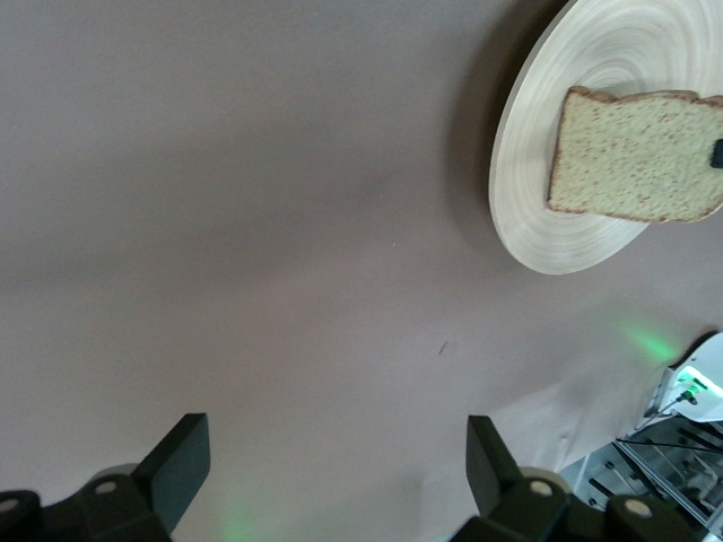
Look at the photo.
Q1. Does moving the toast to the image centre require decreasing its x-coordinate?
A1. yes

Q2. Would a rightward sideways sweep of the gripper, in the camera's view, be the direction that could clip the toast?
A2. yes

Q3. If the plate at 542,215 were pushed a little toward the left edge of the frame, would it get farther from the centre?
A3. no

